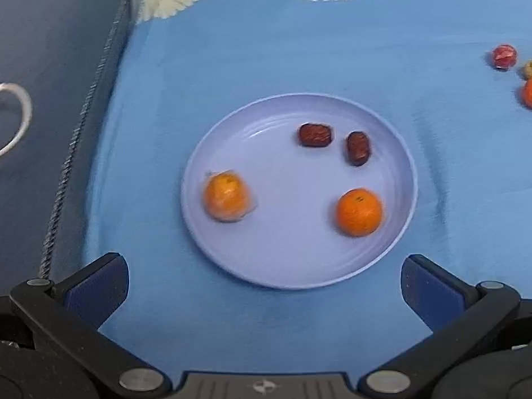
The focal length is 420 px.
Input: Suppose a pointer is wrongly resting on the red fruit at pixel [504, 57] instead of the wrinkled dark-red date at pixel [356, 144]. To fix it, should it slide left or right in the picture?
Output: left
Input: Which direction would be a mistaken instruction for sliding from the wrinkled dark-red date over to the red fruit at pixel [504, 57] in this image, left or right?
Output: left
